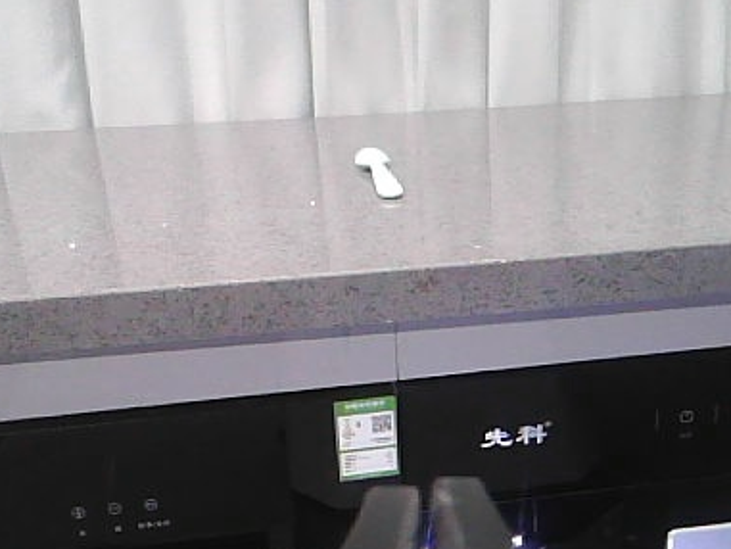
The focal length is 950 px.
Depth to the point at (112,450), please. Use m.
Estimated at 0.672 metres.

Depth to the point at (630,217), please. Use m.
Estimated at 0.727 metres.

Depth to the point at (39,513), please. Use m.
Estimated at 0.680 metres.

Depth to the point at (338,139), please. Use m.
Estimated at 1.088 metres.

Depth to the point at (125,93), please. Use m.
Estimated at 1.212 metres.

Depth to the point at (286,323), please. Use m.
Estimated at 0.646 metres.

